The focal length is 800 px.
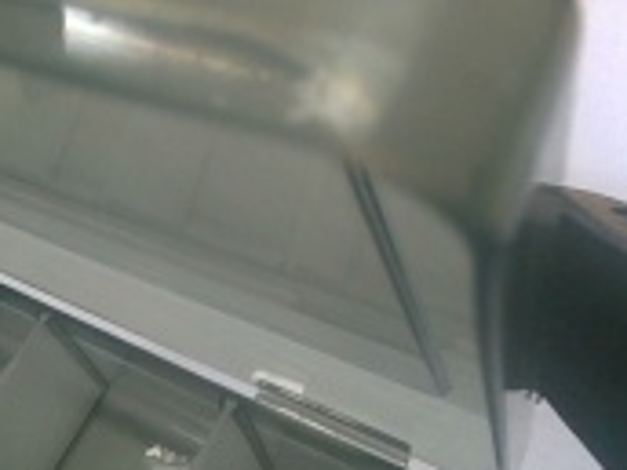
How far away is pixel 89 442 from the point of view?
19.6 cm

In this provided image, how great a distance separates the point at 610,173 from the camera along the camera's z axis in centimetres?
22.5

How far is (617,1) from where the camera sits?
259 mm

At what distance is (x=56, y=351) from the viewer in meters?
0.178

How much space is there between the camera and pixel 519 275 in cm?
9.6

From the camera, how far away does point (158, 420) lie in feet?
0.650

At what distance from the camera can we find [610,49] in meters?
0.249
